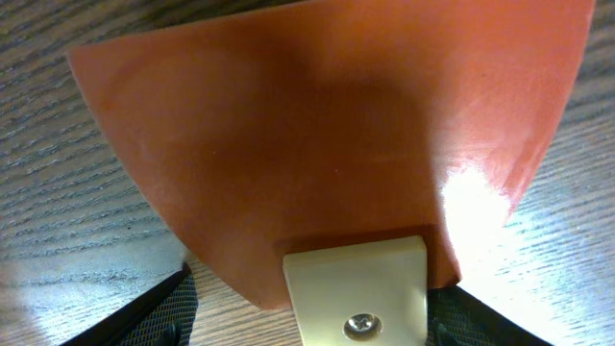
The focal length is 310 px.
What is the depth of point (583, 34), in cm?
6.7
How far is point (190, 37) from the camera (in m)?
0.07
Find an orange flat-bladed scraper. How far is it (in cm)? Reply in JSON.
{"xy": [327, 125], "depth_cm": 7.2}
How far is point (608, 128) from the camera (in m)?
0.08
